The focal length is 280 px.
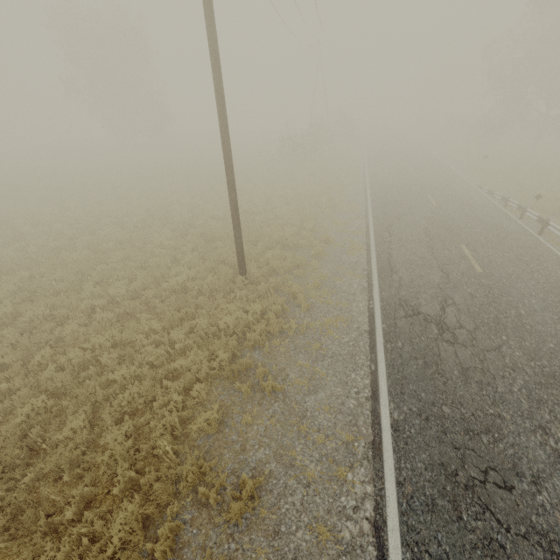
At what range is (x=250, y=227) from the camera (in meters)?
13.7

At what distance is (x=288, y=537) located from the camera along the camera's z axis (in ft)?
14.2

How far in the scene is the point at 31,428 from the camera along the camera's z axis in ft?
19.5

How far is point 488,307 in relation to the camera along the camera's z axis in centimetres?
840

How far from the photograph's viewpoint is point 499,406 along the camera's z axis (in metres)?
5.77

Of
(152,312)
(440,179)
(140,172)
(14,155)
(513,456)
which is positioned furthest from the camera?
(14,155)

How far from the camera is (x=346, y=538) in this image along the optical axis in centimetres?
430

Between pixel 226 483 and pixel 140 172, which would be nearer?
pixel 226 483

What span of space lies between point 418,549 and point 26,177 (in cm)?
3309

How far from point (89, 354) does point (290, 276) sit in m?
6.71

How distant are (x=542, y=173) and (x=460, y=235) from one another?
16.6 meters

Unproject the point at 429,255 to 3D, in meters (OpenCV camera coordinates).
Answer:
(5.96, -0.96, 11.18)

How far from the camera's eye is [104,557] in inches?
158

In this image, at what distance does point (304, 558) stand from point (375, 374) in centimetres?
368

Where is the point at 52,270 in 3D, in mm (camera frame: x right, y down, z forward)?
(-9104, -368, 11227)

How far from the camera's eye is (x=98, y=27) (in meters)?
29.2

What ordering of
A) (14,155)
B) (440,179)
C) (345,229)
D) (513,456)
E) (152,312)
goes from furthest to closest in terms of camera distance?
(14,155)
(440,179)
(345,229)
(152,312)
(513,456)

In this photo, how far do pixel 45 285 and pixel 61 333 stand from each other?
10.5 feet

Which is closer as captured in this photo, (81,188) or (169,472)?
(169,472)

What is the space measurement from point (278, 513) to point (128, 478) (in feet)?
9.11

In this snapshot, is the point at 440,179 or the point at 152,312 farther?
the point at 440,179

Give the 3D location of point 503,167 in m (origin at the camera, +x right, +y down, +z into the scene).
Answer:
(19.05, -9.58, 23.86)

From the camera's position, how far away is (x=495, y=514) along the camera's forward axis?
4.32 meters
